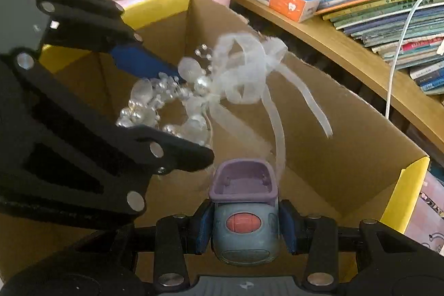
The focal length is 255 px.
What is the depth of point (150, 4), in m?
0.176
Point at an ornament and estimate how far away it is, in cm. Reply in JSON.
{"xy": [192, 88], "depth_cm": 14.8}
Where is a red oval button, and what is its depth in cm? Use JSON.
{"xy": [243, 224], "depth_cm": 11.5}
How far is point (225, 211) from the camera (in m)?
0.119
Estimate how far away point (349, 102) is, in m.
0.158
